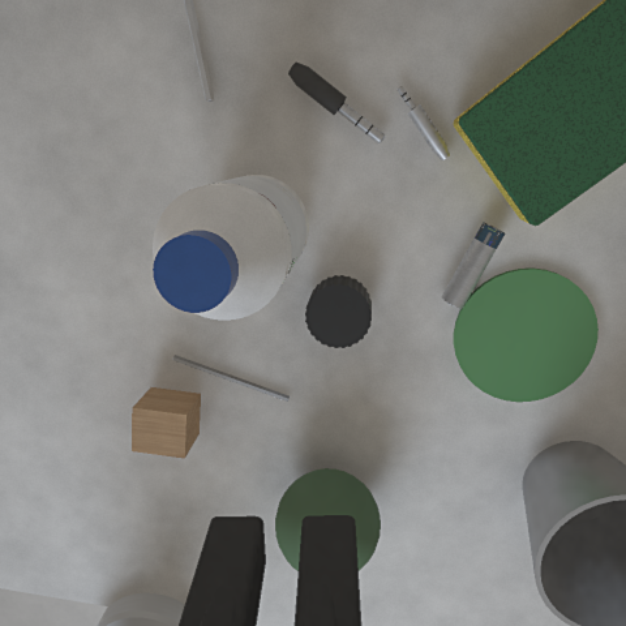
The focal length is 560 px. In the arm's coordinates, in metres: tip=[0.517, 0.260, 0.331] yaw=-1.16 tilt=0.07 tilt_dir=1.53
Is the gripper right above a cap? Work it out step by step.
Cap: pixel (339, 312)
Spot straight below the gripper: (342, 268)
Gap right in the picture ≈ -0.001 m
Gap up in the picture ≈ -0.020 m
Picture right, in the arm's axes = (cos(yaw), sin(yaw)) = (cos(-1.16), sin(-1.16)) = (0.399, -0.917)
Picture up, in the arm's axes = (-sin(yaw), cos(yaw)) = (0.917, 0.399)
Move = gap right × picture right + gap up × picture up = -0.001 × (0.399, -0.917) + (-0.020) × (0.917, 0.399) = (-0.019, -0.007) m
Target = tip + move = (0.517, 0.260) + (-0.019, -0.007) = (0.498, 0.253) m
Length of the move = √((-0.019)² + (-0.007)²) = 0.02025 m
Lined up (within 0.02 m)? 0.02025 ≥ 0.02, so no
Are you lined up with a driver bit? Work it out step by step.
Driver bit: pixel (231, 378)
Spot straight below the gripper: (342, 268)
Gap right in the picture ≈ -0.073 m
Gap up in the picture ≈ -0.072 m
Picture right, in the arm's axes = (cos(yaw), sin(yaw)) = (cos(-1.16), sin(-1.16)) = (0.399, -0.917)
Picture up, in the arm's axes = (-sin(yaw), cos(yaw)) = (0.917, 0.399)
Move = gap right × picture right + gap up × picture up = -0.073 × (0.399, -0.917) + (-0.072) × (0.917, 0.399) = (-0.095, 0.038) m
Target = tip + move = (0.517, 0.260) + (-0.095, 0.038) = (0.422, 0.298) m
Length of the move = √((-0.095)² + 0.038²) = 0.102 m
Lined up (within 0.02 m)? 0.102 ≥ 0.02, so no
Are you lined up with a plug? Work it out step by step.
Plug: pixel (425, 127)
Spot straight below the gripper: (342, 268)
Gap right in the picture ≈ 0.047 m
Gap up in the picture ≈ 0.081 m
Picture right, in the arm's axes = (cos(yaw), sin(yaw)) = (cos(-1.16), sin(-1.16)) = (0.399, -0.917)
Picture up, in the arm's axes = (-sin(yaw), cos(yaw)) = (0.917, 0.399)
Move = gap right × picture right + gap up × picture up = 0.047 × (0.399, -0.917) + 0.081 × (0.917, 0.399) = (0.093, -0.011) m
Target = tip + move = (0.517, 0.260) + (0.093, -0.011) = (0.610, 0.249) m
Length of the move = √(0.093² + (-0.011)²) = 0.094 m
Lined up (within 0.02 m)? 0.094 ≥ 0.02, so no
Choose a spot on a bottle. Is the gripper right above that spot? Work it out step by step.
Bottle: pixel (228, 245)
Spot straight below the gripper: (342, 268)
Gap right in the picture ≈ -0.038 m
Gap up in the picture ≈ 0.035 m
Picture right, in the arm's axes = (cos(yaw), sin(yaw)) = (cos(-1.16), sin(-1.16)) = (0.399, -0.917)
Picture up, in the arm's axes = (-sin(yaw), cos(yaw)) = (0.917, 0.399)
Move = gap right × picture right + gap up × picture up = -0.038 × (0.399, -0.917) + 0.035 × (0.917, 0.399) = (0.017, 0.049) m
Target = tip + move = (0.517, 0.260) + (0.017, 0.049) = (0.534, 0.309) m
Length of the move = √(0.017² + 0.049²) = 0.052 m
Lined up (within 0.02 m)? 0.052 ≥ 0.02, so no
